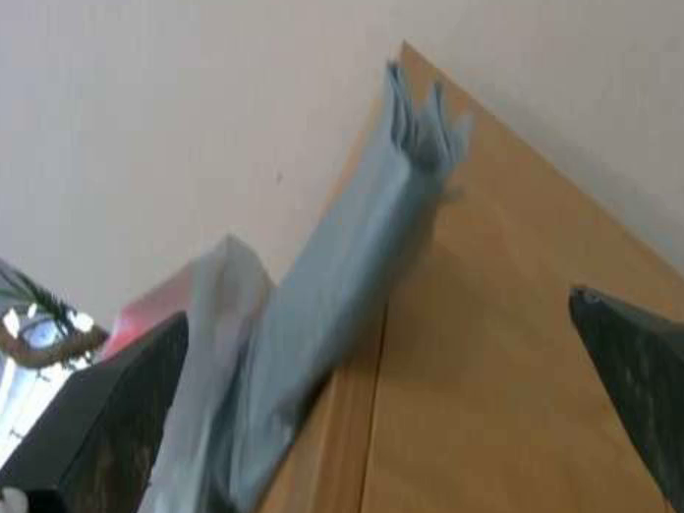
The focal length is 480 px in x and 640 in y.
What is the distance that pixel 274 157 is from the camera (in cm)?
43.3

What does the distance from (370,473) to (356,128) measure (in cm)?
31.5

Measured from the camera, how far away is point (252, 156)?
0.437 m

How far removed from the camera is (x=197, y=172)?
1.491 feet

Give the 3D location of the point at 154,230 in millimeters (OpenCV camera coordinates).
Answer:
(-193, -20, 491)

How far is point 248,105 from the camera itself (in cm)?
41.8

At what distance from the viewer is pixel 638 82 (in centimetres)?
35.6

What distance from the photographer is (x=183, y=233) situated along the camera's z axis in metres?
0.485

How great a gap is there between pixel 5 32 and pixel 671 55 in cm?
55.4

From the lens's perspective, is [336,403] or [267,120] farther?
[267,120]

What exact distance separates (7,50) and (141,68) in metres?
0.134

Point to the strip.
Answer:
(353, 274)

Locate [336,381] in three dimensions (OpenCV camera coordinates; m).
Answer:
(-0.002, 0.026, 0.130)

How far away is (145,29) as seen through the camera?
0.408 meters

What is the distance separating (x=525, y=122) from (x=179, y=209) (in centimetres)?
32.5

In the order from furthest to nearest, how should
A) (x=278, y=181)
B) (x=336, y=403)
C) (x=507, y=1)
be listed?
1. (x=278, y=181)
2. (x=507, y=1)
3. (x=336, y=403)

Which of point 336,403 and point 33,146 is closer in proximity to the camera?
point 336,403

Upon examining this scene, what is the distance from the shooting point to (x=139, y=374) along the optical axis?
0.098 meters
